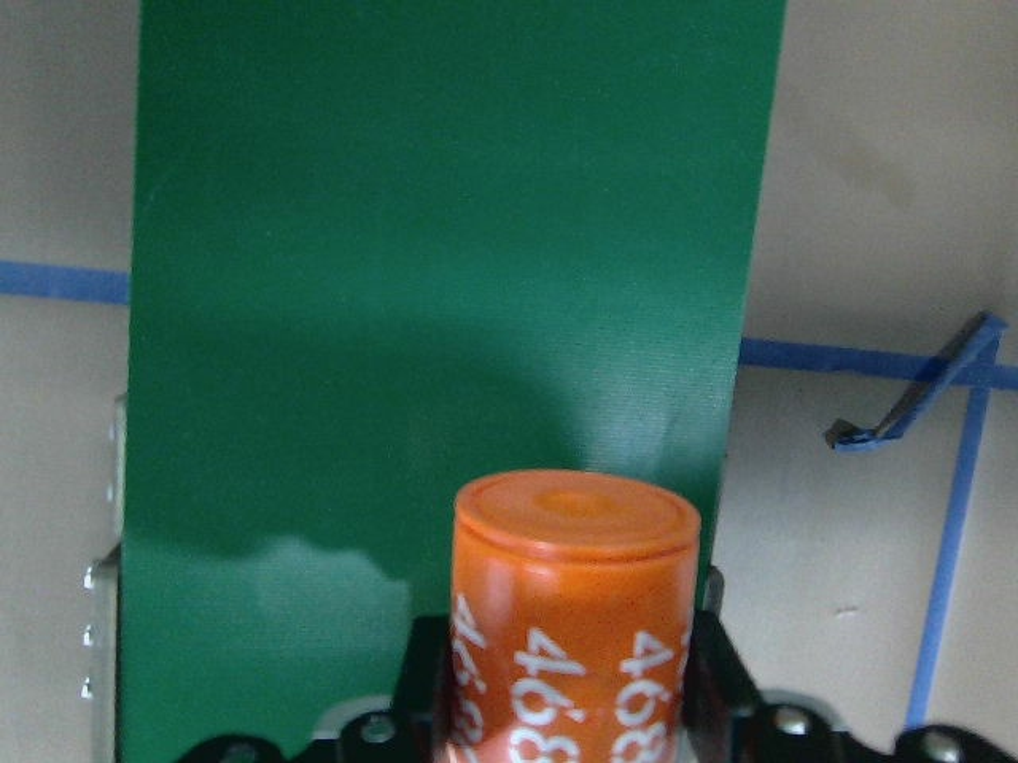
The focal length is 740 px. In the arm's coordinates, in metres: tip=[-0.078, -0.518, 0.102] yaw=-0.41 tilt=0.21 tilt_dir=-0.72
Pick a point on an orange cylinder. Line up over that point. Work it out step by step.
Orange cylinder: at (575, 563)
Spot straight below the gripper: (570, 648)
Error right in the image ≈ -0.008 m
Error up in the image ≈ 0.033 m
Image right, in the arm's axes = (cos(yaw), sin(yaw)) = (cos(-0.41), sin(-0.41)) = (0.917, -0.399)
Image up, in the arm's axes = (-sin(yaw), cos(yaw)) = (0.399, 0.917)
Move = error right × image right + error up × image up = -0.008 × (0.917, -0.399) + 0.033 × (0.399, 0.917) = (0.006, 0.033) m
Target = tip + move = (-0.078, -0.518) + (0.006, 0.033) = (-0.072, -0.485) m
Length of the move = √(0.006² + 0.033²) = 0.034 m
Lined up already (within 0.02 m)? 0.034 ≥ 0.02, so no
